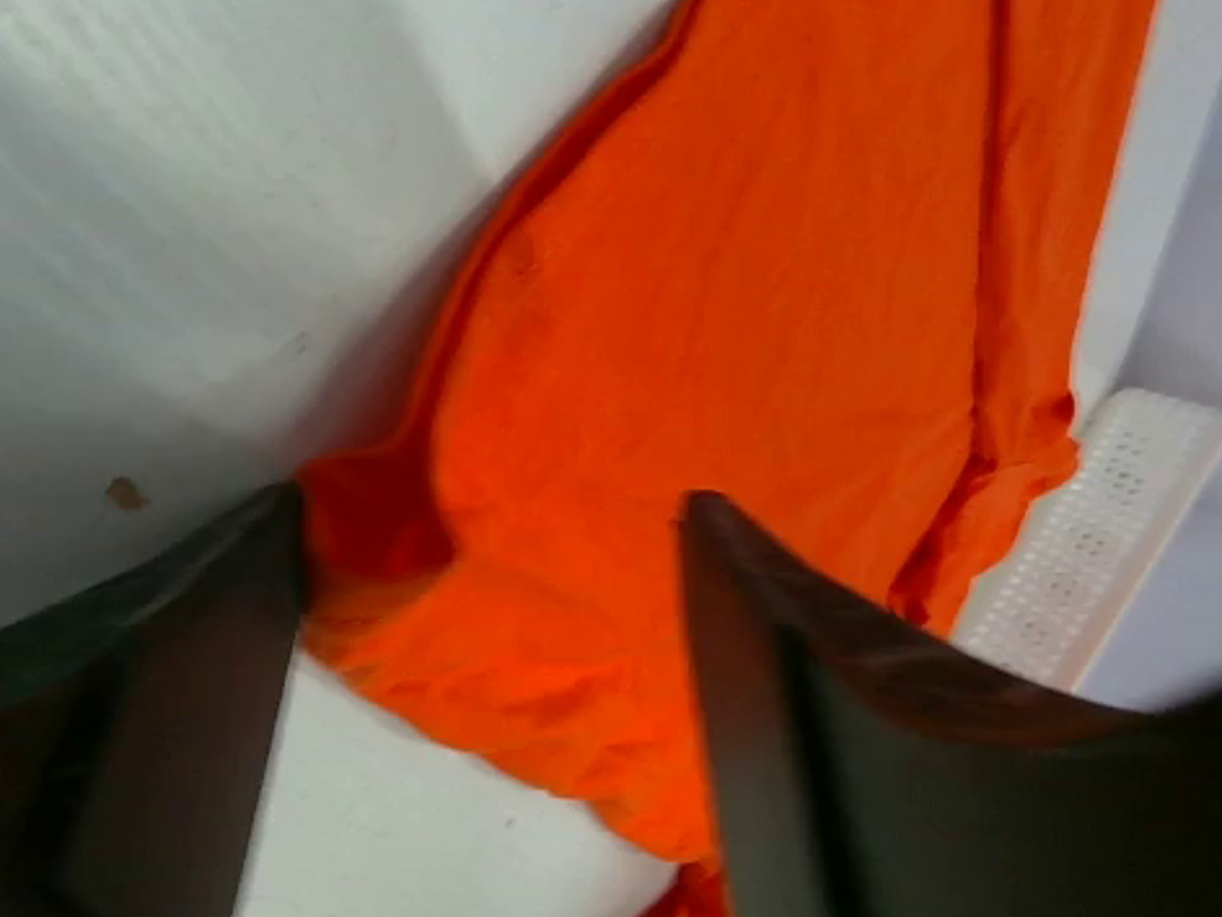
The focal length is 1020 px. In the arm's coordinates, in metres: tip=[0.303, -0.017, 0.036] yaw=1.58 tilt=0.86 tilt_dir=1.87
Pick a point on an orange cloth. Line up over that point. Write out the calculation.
Orange cloth: at (783, 281)
Where the gripper would land: (407, 457)
Offset right in the picture ≈ 0.116 m
Offset up in the picture ≈ -0.020 m (measured in the arm's xy plane; from this camera angle, the point appears above the landing spot)
Picture right, in the arm's axes = (cos(yaw), sin(yaw)) = (cos(1.58), sin(1.58)) = (-0.009, 1.000)
Picture up, in the arm's axes = (-sin(yaw), cos(yaw)) = (-1.000, -0.009)
Move = offset right × picture right + offset up × picture up = 0.116 × (-0.009, 1.000) + (-0.020) × (-1.000, -0.009) = (0.019, 0.116) m
Goal = tip + move = (0.303, -0.017) + (0.019, 0.116) = (0.322, 0.099) m
Length of the move = √(0.019² + 0.116²) = 0.118 m
Already lined up (within 0.02 m)? 0.118 ≥ 0.02, so no
